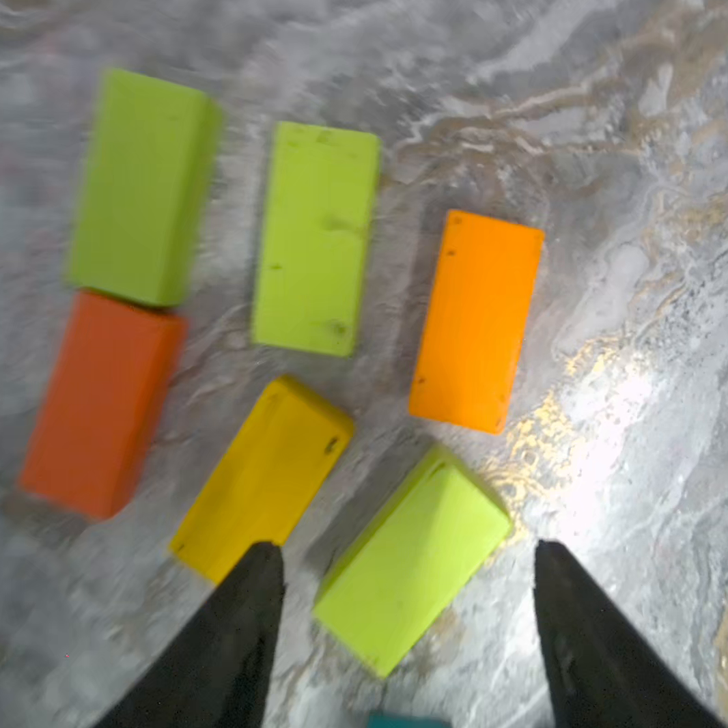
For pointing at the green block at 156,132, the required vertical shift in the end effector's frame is up.
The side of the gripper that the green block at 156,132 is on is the left.
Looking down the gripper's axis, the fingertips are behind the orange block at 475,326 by 53 mm.
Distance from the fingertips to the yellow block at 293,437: 53 mm.
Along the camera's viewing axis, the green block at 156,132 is 128 mm out.
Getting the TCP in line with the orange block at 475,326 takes 19 mm to the right and 25 mm up.
